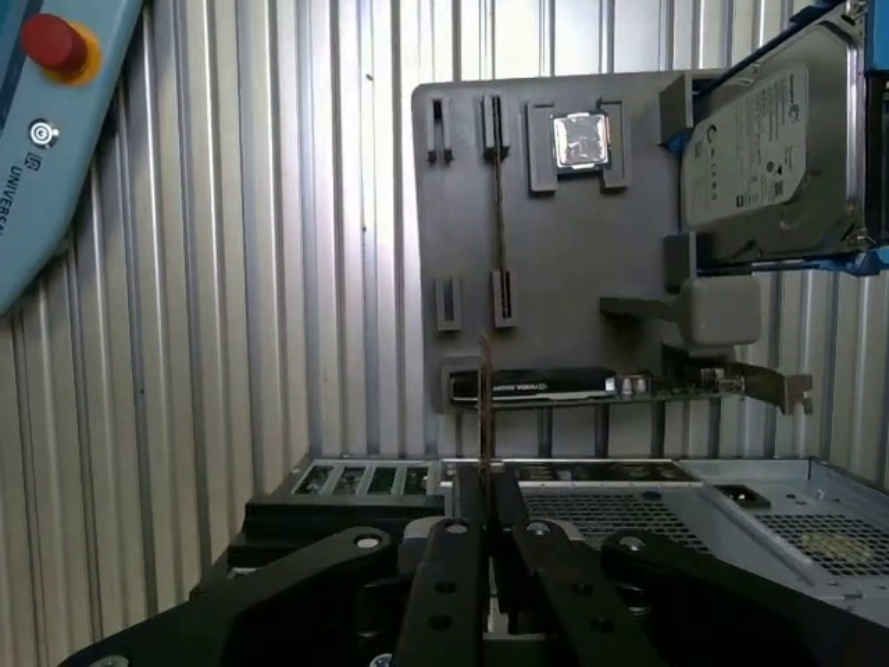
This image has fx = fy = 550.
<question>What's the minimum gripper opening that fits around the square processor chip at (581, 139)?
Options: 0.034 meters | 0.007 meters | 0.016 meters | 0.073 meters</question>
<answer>0.034 meters</answer>
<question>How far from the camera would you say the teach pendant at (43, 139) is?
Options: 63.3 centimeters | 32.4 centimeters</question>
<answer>32.4 centimeters</answer>
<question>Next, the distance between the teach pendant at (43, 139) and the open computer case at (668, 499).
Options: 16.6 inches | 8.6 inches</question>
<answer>16.6 inches</answer>
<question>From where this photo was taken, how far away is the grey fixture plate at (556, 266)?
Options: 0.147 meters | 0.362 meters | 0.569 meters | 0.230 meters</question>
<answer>0.362 meters</answer>
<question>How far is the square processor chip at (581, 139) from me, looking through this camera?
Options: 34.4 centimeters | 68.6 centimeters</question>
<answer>34.4 centimeters</answer>
